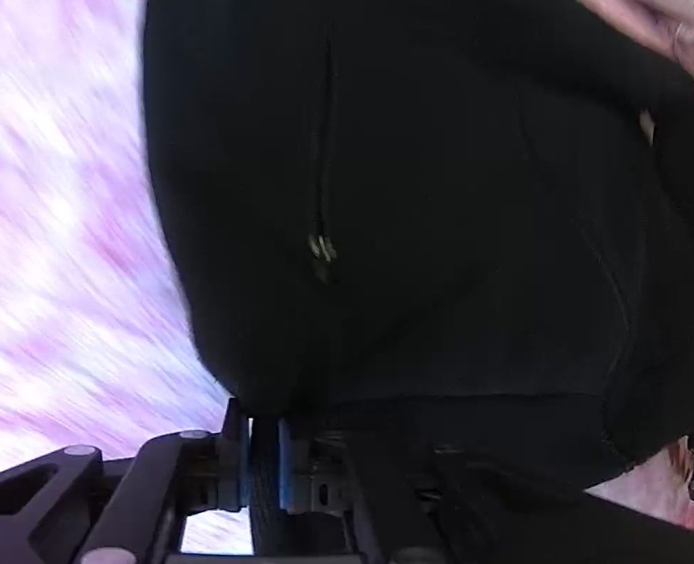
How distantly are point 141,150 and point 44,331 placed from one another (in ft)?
0.279

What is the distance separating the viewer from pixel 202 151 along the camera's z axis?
0.198 meters

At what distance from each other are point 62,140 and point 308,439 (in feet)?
0.516

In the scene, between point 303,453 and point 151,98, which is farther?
point 151,98

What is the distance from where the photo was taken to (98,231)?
0.595 feet

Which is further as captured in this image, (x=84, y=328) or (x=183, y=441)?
(x=84, y=328)

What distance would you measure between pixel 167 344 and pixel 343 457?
104mm

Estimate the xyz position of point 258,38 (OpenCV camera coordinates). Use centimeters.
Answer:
(-3.8, -11.3, 22.4)

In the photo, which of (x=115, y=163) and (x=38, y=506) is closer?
(x=38, y=506)

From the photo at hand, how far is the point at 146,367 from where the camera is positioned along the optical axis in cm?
17.6

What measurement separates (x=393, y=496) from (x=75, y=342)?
13.3 centimetres

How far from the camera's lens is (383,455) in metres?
0.098

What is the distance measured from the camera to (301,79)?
22.5cm

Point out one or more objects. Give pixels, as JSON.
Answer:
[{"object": "black zip-up garment", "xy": [416, 172]}]

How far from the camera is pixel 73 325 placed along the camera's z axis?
0.167 metres

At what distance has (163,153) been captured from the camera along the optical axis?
0.643ft

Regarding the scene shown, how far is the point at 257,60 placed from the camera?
22.0 centimetres

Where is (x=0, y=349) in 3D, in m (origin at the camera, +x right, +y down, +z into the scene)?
(-0.117, 0.023, 0.151)
